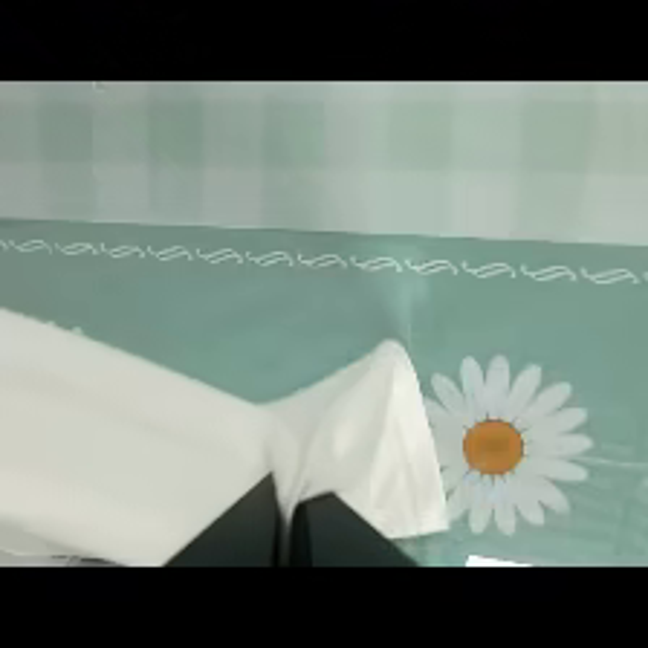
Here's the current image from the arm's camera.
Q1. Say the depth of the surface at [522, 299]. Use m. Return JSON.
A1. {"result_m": 0.418}

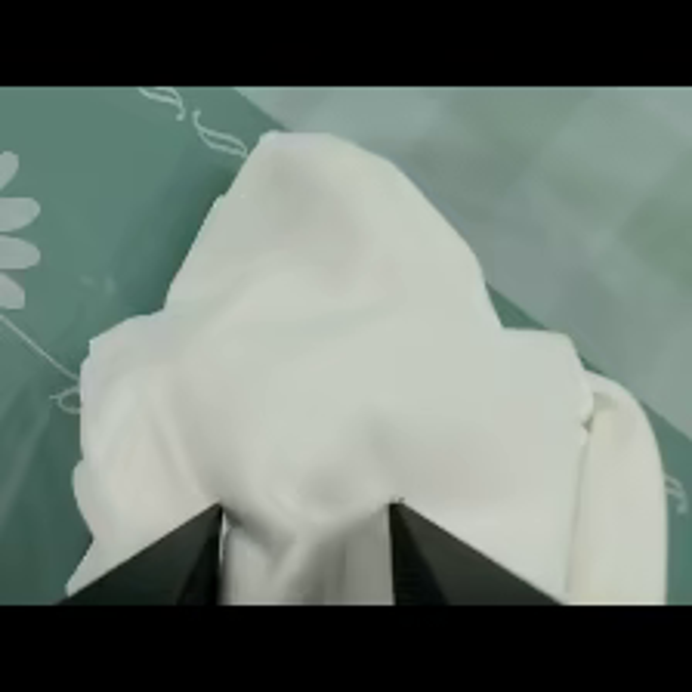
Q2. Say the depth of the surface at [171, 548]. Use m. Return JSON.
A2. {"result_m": 0.159}

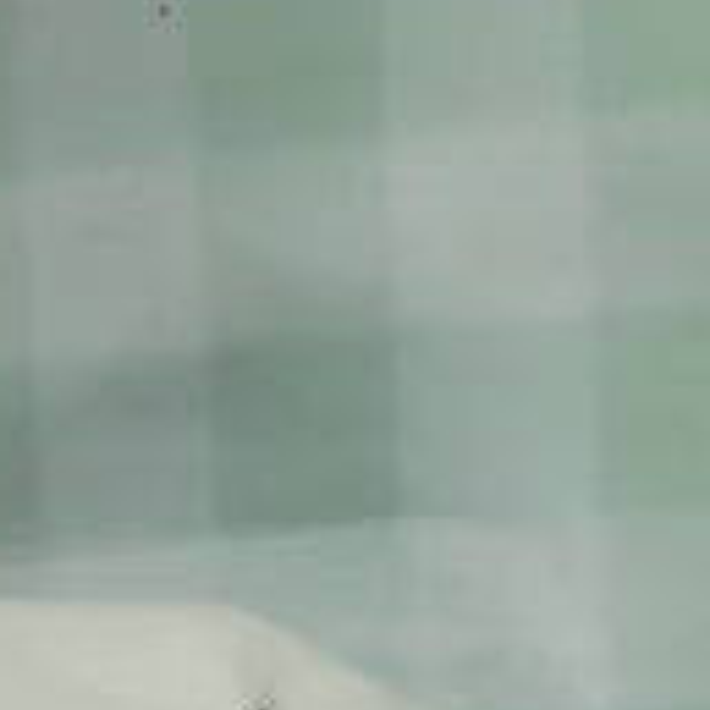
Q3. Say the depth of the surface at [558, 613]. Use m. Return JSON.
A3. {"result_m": 0.250}

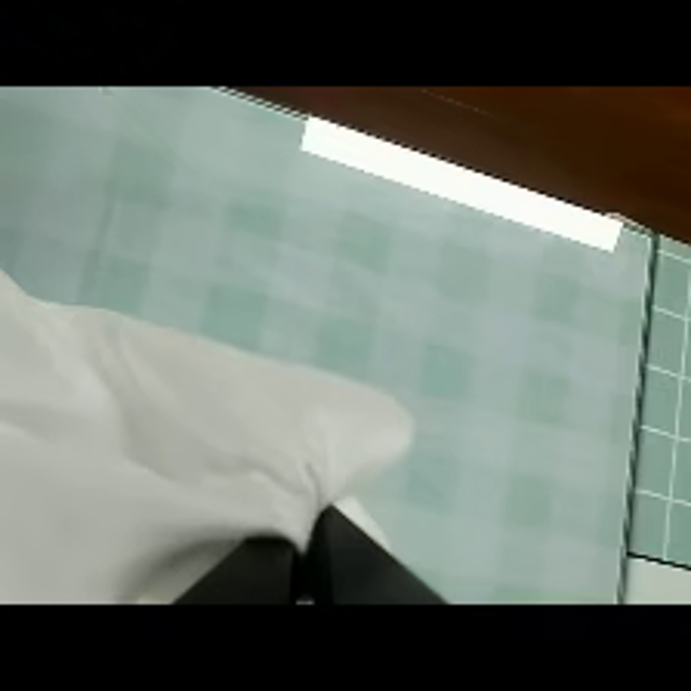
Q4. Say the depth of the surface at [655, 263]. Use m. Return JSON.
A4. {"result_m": 0.575}

